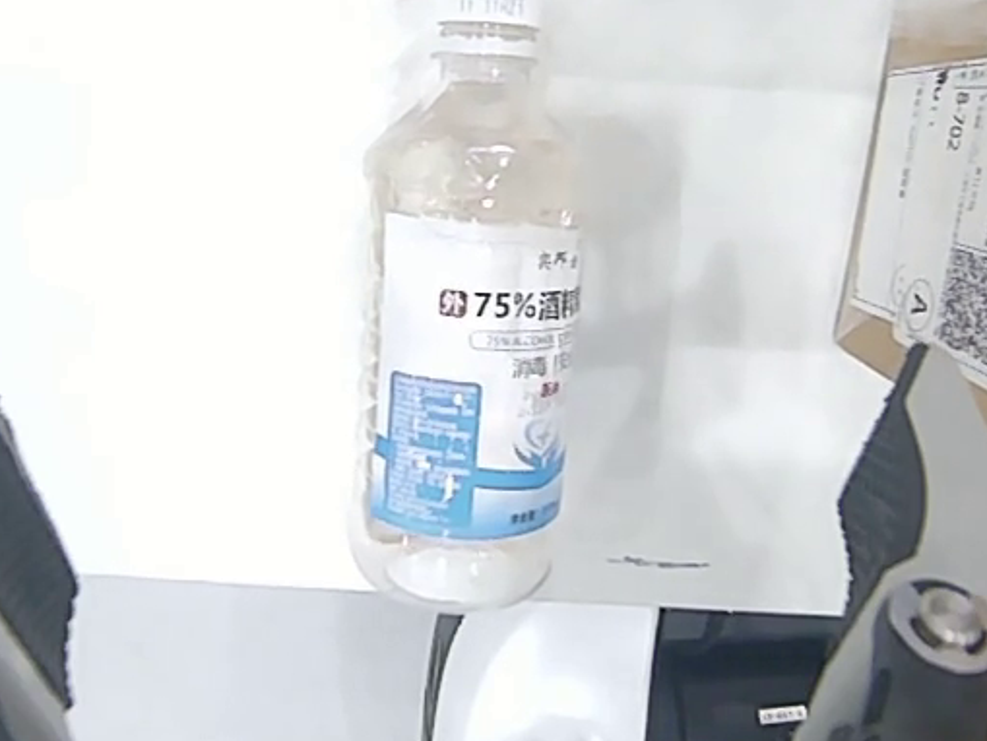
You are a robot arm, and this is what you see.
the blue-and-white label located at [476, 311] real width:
5 centimetres.
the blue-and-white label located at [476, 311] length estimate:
9 centimetres.
